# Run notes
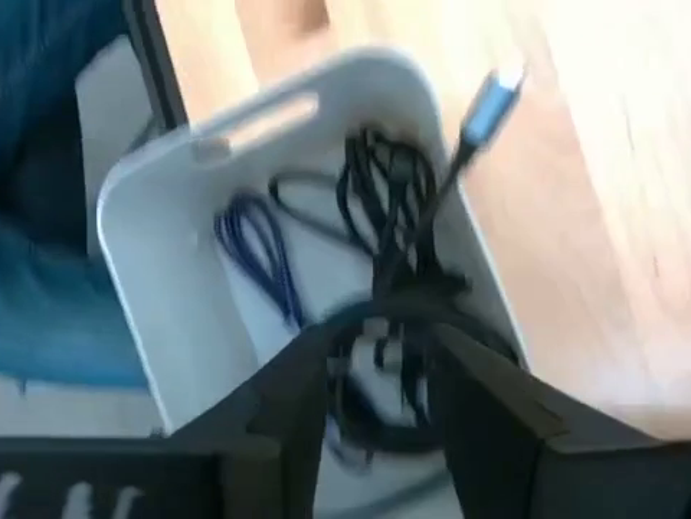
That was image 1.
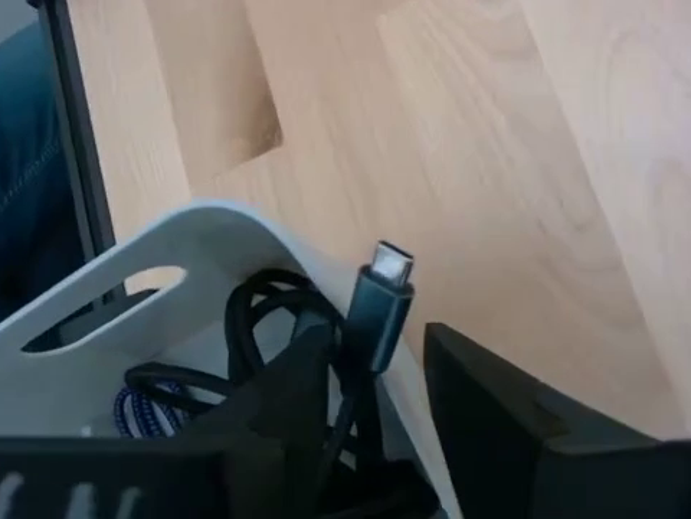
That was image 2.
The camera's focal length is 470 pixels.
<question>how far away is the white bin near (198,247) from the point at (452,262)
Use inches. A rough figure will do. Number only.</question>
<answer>3</answer>
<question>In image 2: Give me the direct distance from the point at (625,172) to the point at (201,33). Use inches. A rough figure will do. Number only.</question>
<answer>7</answer>
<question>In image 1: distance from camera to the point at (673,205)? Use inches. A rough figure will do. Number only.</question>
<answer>8</answer>
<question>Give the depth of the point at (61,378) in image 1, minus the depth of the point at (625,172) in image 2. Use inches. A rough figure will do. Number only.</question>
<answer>14</answer>
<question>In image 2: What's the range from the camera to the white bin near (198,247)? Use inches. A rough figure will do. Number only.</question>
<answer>4</answer>
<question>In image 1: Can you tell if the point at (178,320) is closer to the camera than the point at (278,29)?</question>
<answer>yes</answer>
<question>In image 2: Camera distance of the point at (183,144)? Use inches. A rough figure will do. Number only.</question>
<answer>8</answer>
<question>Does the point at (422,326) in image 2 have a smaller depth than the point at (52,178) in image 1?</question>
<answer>yes</answer>
